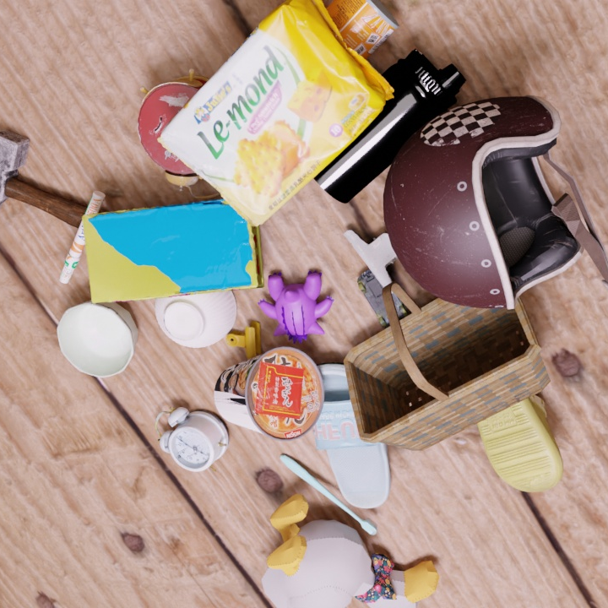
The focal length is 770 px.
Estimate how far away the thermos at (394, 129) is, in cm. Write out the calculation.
Opposite edges: (322, 189), (453, 64)
Actual size across the view ≈ 21.5 cm
Size in pixels = √((453 - 322)² + (189 - 64)²) = 181 px
Distance = focal length × actual size / size in pixels = 770 × 21.5 / 181 = 91.5 cm
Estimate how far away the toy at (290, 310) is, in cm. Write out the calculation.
Opposite edges: (257, 303), (332, 303)
Actual size across the view ≈ 10.2 cm
Size in pixels = 332 - 257 = 75 px
Distance = focal length × actual size / size in pixels = 770 × 10.2 / 75 = 104.7 cm
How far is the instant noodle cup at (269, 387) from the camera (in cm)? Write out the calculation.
Opposite edges: (214, 393), (324, 393)
Actual size across the view ≈ 15.1 cm
Size in pixels = 324 - 214 = 110 px
Distance = focal length × actual size / size in pixels = 770 × 15.1 / 110 = 105.7 cm
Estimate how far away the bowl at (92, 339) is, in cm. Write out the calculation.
Opposite edges: (56, 335), (138, 335)
Actual size across the view ≈ 11.8 cm
Size in pixels = 138 - 56 = 82 px
Distance = focal length × actual size / size in pixels = 770 × 11.8 / 82 = 110.8 cm
